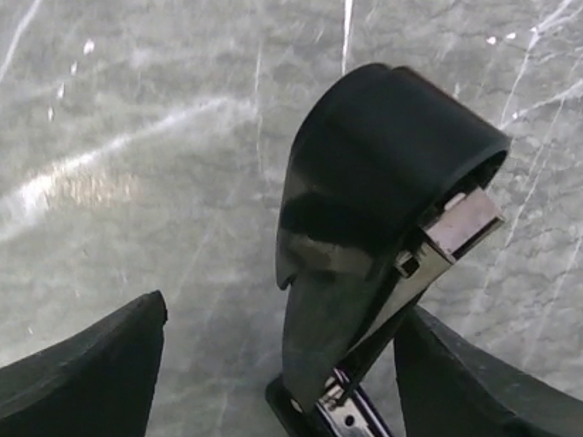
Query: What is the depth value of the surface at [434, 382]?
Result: ~4.1 inches
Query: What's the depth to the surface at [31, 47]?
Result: ~8.3 inches
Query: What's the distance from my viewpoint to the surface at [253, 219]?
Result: ~8.8 inches
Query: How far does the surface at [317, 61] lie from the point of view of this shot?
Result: ~9.2 inches
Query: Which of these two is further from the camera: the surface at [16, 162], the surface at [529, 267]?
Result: The surface at [529, 267]
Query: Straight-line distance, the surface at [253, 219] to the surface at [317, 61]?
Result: ~2.8 inches
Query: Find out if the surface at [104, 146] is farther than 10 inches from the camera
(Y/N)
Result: N
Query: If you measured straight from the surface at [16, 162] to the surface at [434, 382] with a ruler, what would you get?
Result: ~6.8 inches
